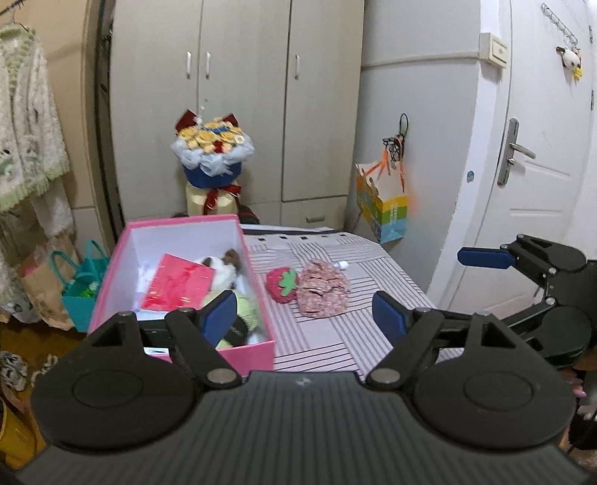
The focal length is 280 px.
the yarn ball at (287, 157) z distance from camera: no yarn ball in this image
the white plush at (220, 269) z-depth: 42 cm
